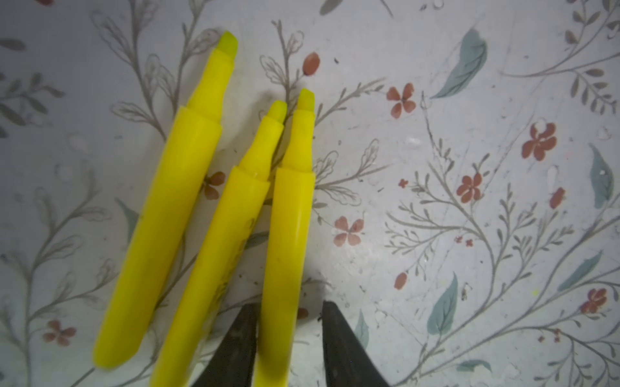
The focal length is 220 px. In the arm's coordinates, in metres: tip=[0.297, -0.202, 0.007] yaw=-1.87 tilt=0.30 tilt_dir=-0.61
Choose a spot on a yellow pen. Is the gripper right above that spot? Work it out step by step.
Yellow pen: at (197, 128)
Where the gripper would land: (295, 313)
Gap right in the image ≈ -0.033 m
Gap up in the image ≈ 0.073 m
Image right, in the arm's axes = (cos(yaw), sin(yaw)) = (cos(-1.87), sin(-1.87)) = (-0.295, -0.956)
Image up, in the arm's axes = (-sin(yaw), cos(yaw)) = (0.956, -0.295)
Move = gap right × image right + gap up × image up = -0.033 × (-0.295, -0.956) + 0.073 × (0.956, -0.295) = (0.080, 0.010) m
New position = tip + move = (0.297, -0.202) + (0.080, 0.010) = (0.377, -0.192) m
Length of the move = √(0.080² + 0.010²) = 0.081 m
Lined up (within 0.02 m)? 0.081 ≥ 0.02, so no
